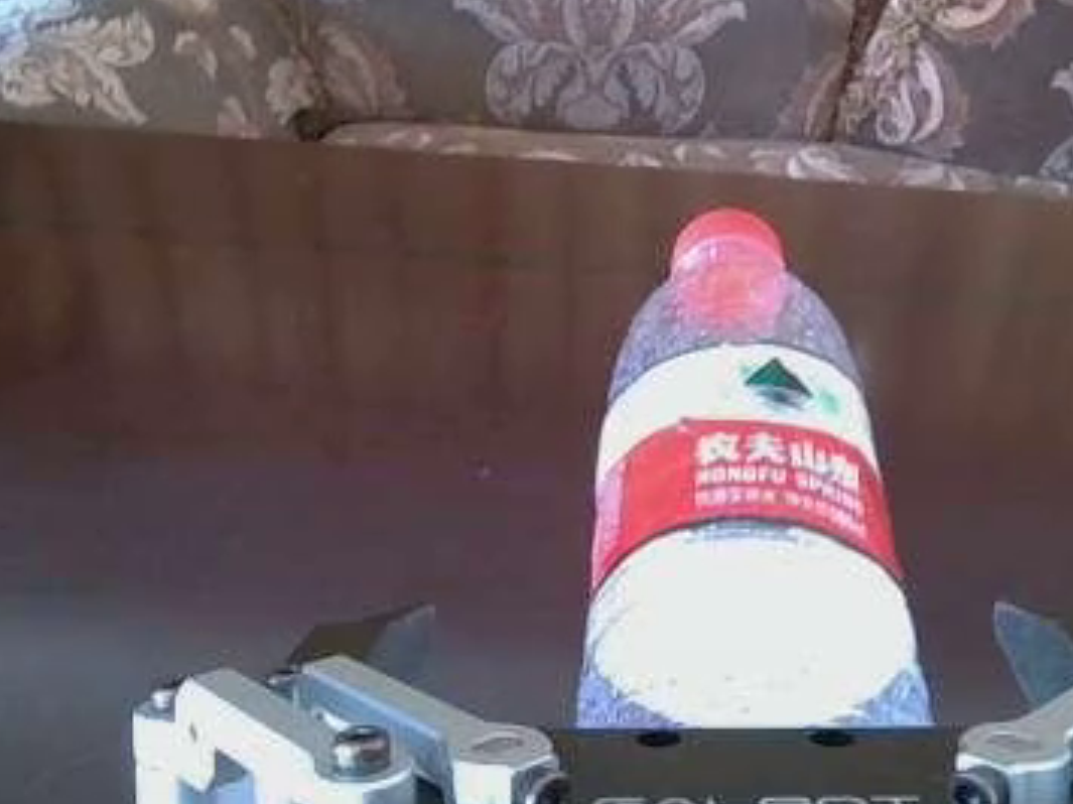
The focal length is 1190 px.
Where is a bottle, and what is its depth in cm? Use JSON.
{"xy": [751, 609], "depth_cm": 21.0}
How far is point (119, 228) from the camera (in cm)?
40.6
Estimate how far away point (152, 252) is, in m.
0.395
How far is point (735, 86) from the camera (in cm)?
135.5
